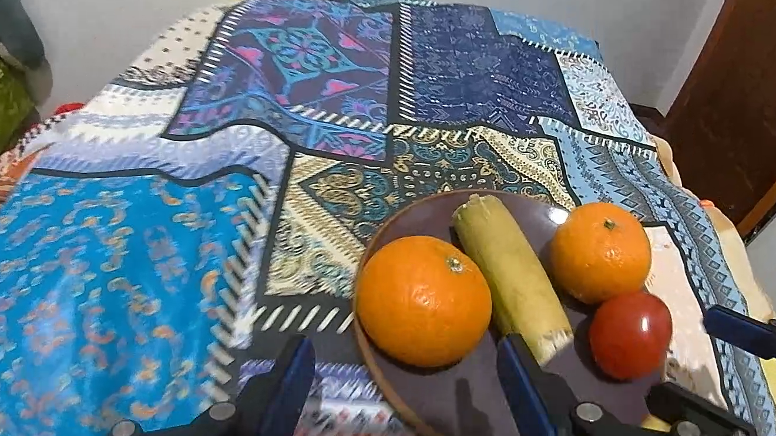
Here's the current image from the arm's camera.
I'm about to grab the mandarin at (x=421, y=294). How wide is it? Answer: around 61 mm
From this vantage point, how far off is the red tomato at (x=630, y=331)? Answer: around 153 mm
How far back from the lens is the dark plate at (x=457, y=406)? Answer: around 155 mm
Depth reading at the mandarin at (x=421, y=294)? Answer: around 146 mm
